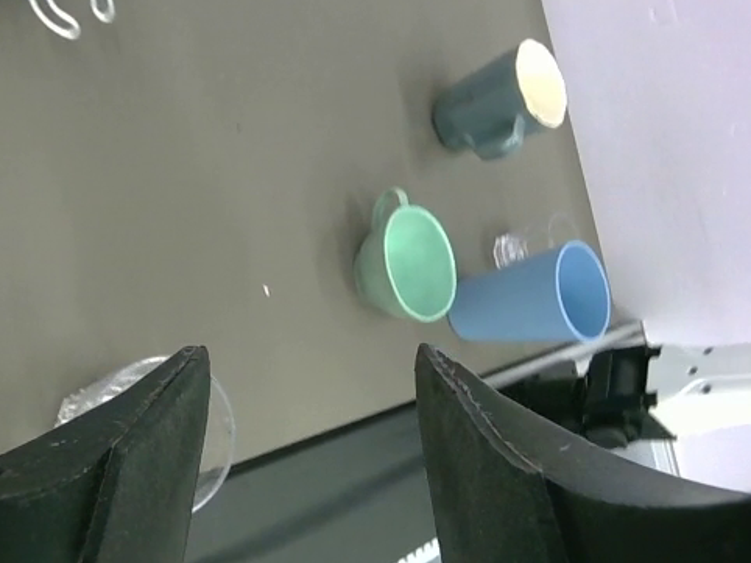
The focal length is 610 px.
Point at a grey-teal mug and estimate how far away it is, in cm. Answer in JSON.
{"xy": [511, 100], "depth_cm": 55.7}
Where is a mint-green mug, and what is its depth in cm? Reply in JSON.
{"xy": [404, 262], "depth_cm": 54.9}
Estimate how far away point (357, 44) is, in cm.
59.1
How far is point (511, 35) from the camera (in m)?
0.78
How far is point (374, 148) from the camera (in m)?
0.58
